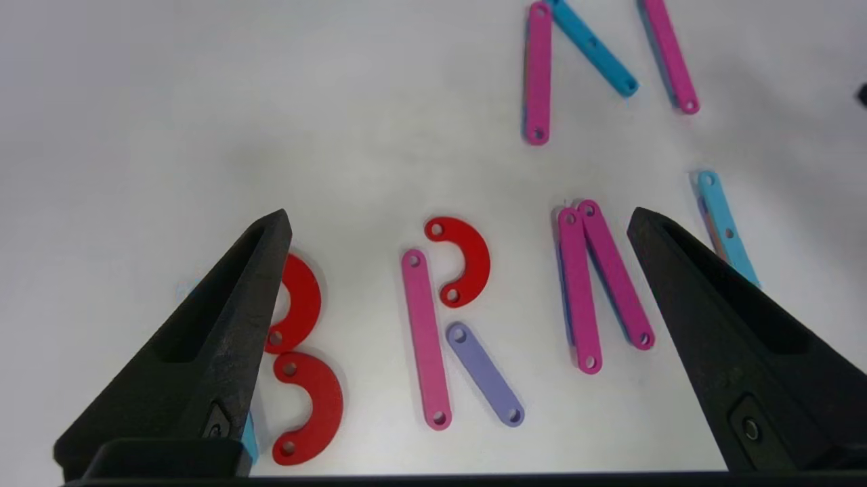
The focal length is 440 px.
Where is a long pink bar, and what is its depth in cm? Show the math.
Position in the image: (573, 247)
Edge pixels: (567, 207), (590, 373)
Span in pixels = sqrt((590 - 567)^2 + (373 - 207)^2) = 168 px
Actual span ≈ 13.1 cm
Depth = focal length * actual span / span in pixels = 440 * 13.1 / 168 = 34.3 cm
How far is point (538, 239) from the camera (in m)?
0.351
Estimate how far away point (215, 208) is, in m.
0.299
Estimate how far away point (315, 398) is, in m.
0.288
